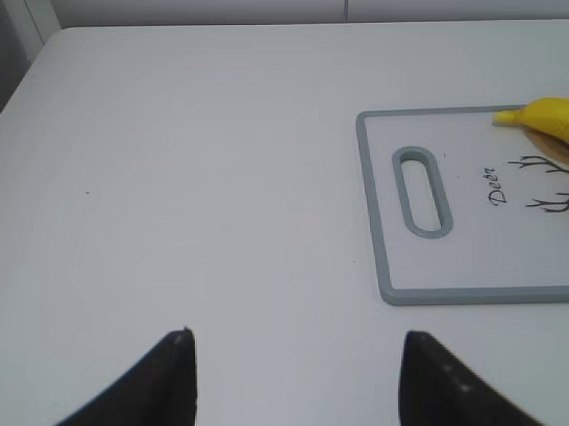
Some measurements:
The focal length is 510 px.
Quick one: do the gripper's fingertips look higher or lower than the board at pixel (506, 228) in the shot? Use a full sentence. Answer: In the shot, the gripper's fingertips appear lower than the board at pixel (506, 228).
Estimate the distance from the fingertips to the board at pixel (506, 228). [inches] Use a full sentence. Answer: The board at pixel (506, 228) is located 14.0 inches from the end effector's fingertips.
